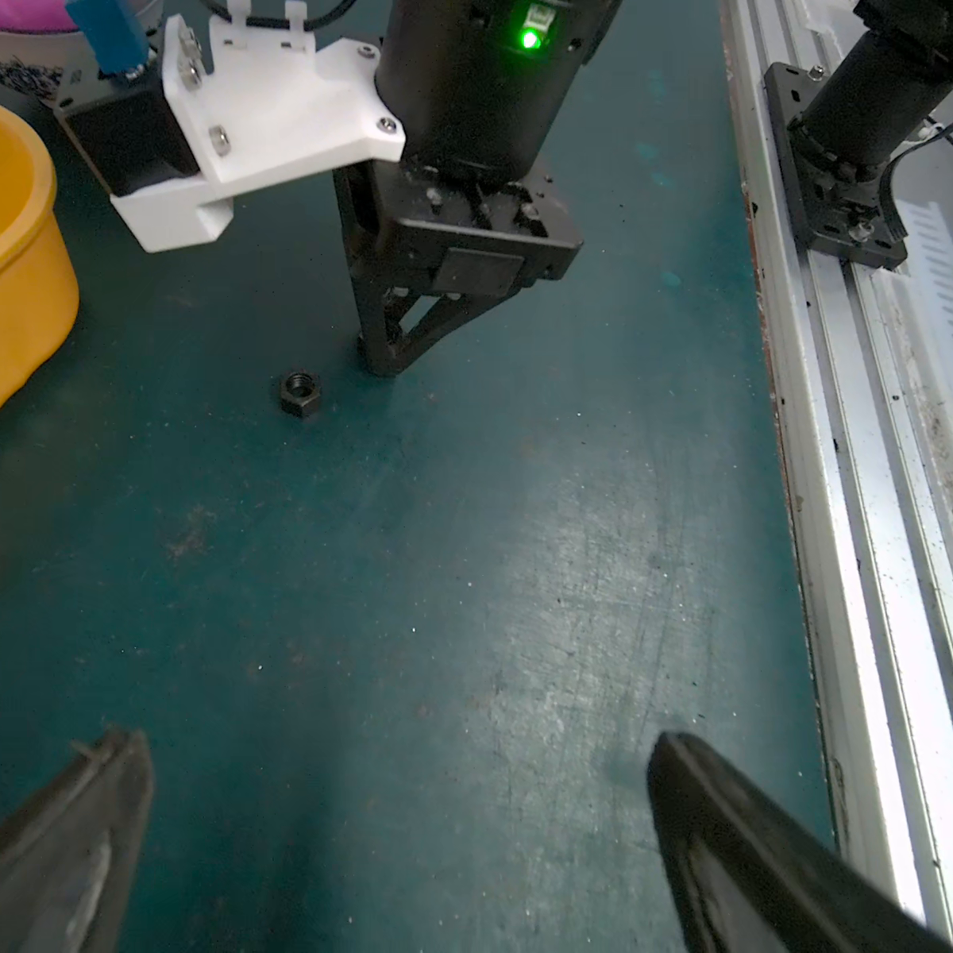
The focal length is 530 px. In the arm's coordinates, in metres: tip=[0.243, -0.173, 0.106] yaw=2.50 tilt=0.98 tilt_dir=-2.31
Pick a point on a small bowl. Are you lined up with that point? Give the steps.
Small bowl: at (40, 64)
Spot straight below the gripper: (360, 770)
Error right in the image ≈ -0.159 m
Error up in the image ≈ 0.268 m
Image right, in the arm's axes = (cos(yaw), sin(yaw)) = (cos(2.50), sin(2.50)) = (-0.801, 0.598)
Image up, in the arm's axes = (-sin(yaw), cos(yaw)) = (-0.598, -0.801)
Move = error right × image right + error up × image up = -0.159 × (-0.801, 0.598) + 0.268 × (-0.598, -0.801) = (-0.033, -0.310) m
New position = tip + move = (0.243, -0.173) + (-0.033, -0.310) = (0.210, -0.483) m
Distance to move = √((-0.033)² + (-0.310)²) = 0.312 m
Lined up (within 0.02 m)? 0.312 ≥ 0.02, so no
